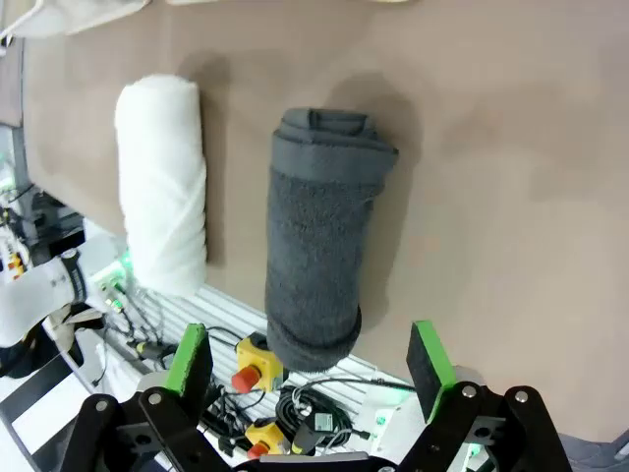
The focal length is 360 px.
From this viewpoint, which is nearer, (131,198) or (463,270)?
(463,270)

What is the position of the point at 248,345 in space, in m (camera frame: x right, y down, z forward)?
(-0.115, 0.176, 0.589)

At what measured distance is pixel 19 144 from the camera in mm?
1209

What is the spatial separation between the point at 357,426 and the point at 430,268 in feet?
1.32

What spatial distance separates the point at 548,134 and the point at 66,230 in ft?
7.36

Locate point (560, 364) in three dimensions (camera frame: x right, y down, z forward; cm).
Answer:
(20.1, 10.0, 23.3)

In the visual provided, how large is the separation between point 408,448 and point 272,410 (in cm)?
34.0

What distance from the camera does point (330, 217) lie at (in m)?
0.22

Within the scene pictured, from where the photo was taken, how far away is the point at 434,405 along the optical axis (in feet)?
0.35

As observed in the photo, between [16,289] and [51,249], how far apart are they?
4.977 feet

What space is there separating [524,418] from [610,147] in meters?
0.20

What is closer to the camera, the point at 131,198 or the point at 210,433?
the point at 131,198

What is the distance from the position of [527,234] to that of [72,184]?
0.68 meters

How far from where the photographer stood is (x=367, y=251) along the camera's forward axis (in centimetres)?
29.1

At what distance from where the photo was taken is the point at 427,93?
226 millimetres

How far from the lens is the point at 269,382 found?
56.3 cm

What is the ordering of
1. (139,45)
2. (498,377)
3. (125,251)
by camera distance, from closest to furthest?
(498,377) < (139,45) < (125,251)

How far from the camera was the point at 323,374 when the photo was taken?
1.879 feet

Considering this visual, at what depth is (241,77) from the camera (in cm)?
29.6

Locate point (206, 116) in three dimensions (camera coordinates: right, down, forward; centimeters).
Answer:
(-10.8, -12.5, 33.0)

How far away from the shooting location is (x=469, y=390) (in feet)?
0.32

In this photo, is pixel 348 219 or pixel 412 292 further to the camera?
pixel 412 292

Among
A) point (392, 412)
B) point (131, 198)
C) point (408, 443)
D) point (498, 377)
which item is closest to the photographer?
point (498, 377)
